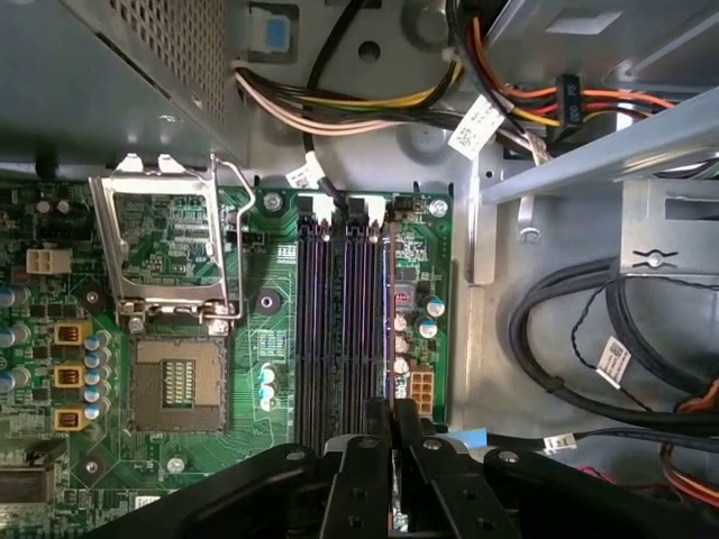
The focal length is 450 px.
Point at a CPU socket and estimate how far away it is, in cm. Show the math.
Location: (178, 383)
Opposite edges: (130, 384), (226, 384)
Apparent size = 226 − 130 = 96 px
True size ≈ 4.1 cm
Depth = focal length × true size ÷ apparent size = 450 × 4.1 ÷ 96 = 19.2 cm
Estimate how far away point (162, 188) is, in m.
0.167
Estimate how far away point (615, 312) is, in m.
0.189
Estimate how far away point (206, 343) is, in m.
0.192
